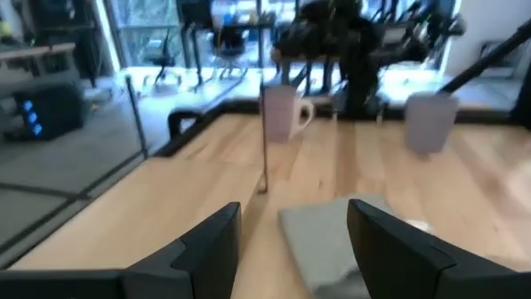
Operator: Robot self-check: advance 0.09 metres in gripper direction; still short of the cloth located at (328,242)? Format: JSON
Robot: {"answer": true}
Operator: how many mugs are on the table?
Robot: there are two mugs on the table.
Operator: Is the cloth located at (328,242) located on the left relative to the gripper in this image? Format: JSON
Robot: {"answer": false}
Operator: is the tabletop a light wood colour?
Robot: yes, it is
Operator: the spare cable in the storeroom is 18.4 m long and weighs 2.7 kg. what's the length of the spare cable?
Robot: 18.4 m
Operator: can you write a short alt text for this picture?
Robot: a blurry view from a robot gripper over a wooden table with mugs and a grey cloth on it.
